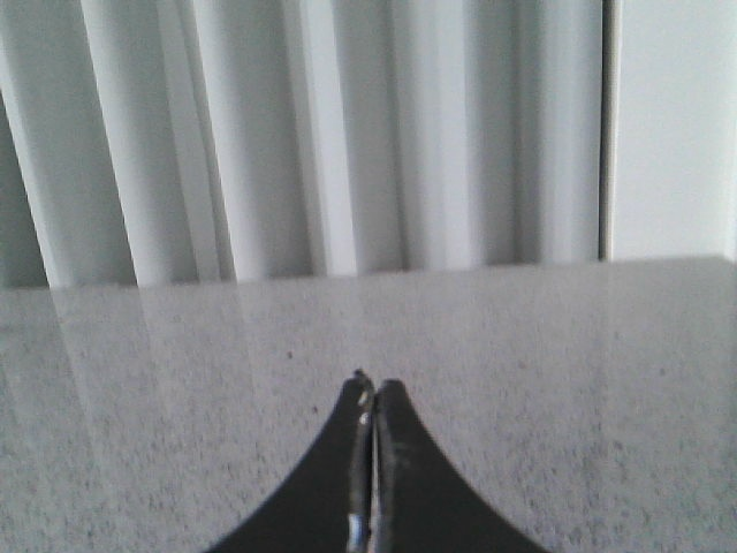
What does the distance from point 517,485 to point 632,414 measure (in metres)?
0.097

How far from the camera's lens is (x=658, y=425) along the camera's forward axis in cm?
31.4

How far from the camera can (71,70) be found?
0.626 meters

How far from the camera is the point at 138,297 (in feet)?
2.051

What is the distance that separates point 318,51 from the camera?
57.9cm

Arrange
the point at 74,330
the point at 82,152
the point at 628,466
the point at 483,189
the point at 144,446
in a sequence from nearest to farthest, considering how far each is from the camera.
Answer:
the point at 628,466 → the point at 144,446 → the point at 74,330 → the point at 483,189 → the point at 82,152

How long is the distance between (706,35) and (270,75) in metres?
0.432

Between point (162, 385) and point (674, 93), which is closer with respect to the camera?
point (162, 385)

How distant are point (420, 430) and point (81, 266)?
0.709 meters

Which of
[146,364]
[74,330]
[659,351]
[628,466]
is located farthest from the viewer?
[74,330]

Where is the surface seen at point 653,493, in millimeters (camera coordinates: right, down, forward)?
(130, 106, 263)

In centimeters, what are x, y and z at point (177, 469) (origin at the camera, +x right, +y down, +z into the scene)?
(-10.7, 11.3, 31.3)

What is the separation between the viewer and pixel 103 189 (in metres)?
0.666

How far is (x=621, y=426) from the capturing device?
31.6cm

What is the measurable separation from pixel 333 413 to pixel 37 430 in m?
0.352

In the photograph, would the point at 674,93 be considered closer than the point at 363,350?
No

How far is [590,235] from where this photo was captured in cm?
61.5

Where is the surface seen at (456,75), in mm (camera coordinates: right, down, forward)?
(85, -191, 574)

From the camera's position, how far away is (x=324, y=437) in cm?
8.9

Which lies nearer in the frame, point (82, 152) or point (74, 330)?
point (74, 330)

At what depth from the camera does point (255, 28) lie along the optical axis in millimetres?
595

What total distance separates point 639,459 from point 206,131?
0.535 meters

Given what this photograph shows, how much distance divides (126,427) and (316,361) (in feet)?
0.448
